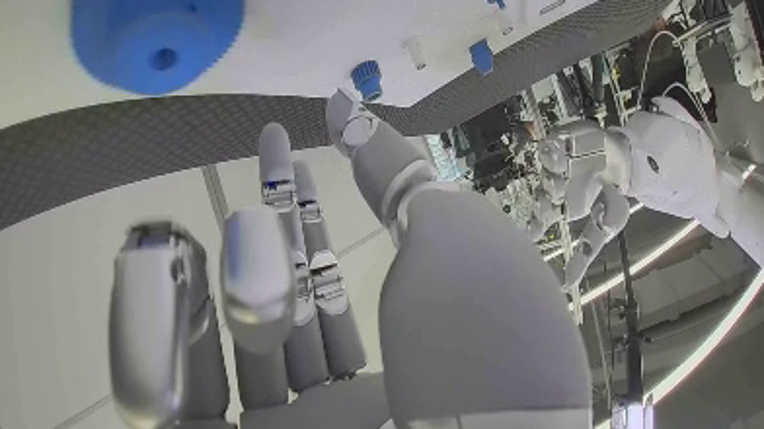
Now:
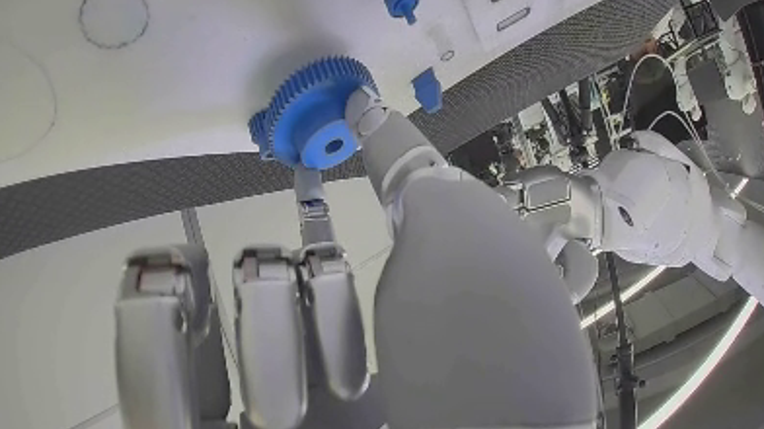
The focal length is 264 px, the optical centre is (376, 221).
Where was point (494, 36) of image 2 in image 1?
[537, 17]
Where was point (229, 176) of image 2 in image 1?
[305, 124]
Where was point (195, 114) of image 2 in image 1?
[324, 55]
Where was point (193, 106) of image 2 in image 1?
[327, 48]
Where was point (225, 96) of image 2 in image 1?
[351, 44]
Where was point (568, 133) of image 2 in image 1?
[581, 104]
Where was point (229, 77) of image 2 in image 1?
[363, 28]
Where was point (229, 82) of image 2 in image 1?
[360, 33]
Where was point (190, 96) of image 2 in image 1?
[330, 39]
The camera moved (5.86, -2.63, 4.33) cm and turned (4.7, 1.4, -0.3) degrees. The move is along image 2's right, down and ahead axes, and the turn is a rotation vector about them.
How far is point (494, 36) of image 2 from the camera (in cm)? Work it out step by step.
Match in image 1: (537, 17)
Lens distortion: too large to triangulate
Estimated depth: about 16.0 cm
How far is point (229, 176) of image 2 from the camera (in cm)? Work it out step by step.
Match in image 1: (305, 124)
Lens distortion: too large to triangulate
Estimated depth: about 22.5 cm
